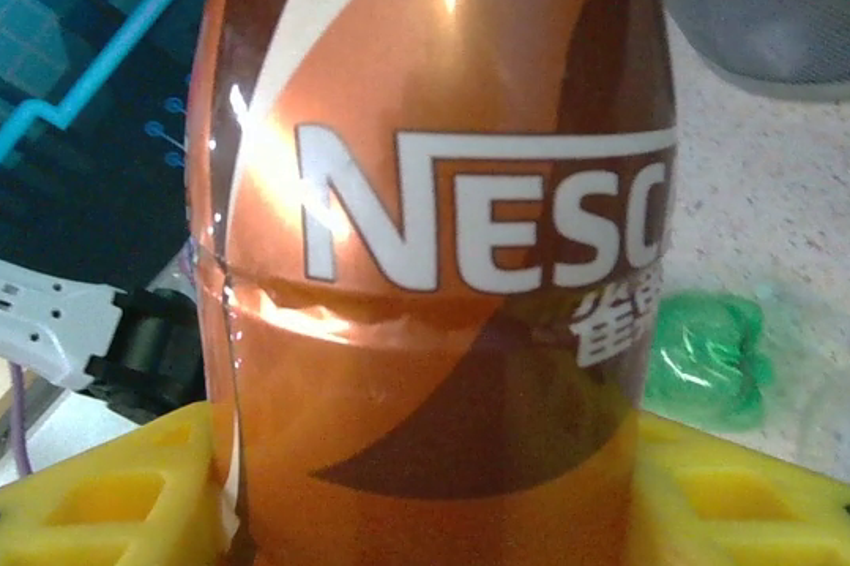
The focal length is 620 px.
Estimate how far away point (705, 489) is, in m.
0.066
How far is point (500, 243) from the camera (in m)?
0.052
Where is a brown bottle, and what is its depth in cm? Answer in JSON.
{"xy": [431, 120], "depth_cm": 4.9}
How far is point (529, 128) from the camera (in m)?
0.050
